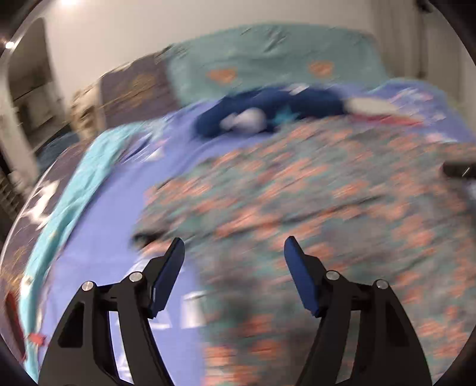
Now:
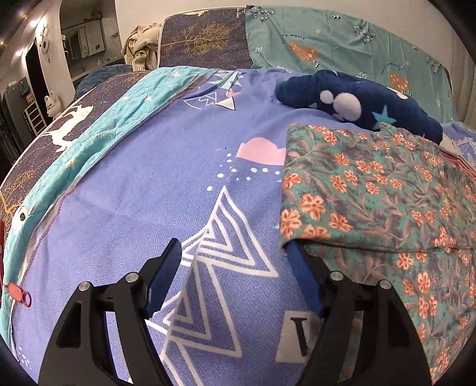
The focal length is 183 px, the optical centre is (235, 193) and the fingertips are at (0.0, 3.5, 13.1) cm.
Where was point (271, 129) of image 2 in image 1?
[182, 167]
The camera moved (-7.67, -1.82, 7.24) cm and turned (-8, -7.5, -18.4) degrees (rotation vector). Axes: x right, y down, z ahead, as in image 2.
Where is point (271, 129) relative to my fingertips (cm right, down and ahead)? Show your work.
In image 1: (182, 167)
Lens distortion: too large to triangulate
Depth by eye ≈ 23.3 cm
Right of the camera ≈ 4.8 cm
Down from the camera ≈ -8.6 cm
Offset = (right, down, depth) − fingertips = (4.8, -8.6, 23.3) − (0.0, 3.5, 13.1) = (4.8, -12.1, 10.2) cm
Between the fingers? no
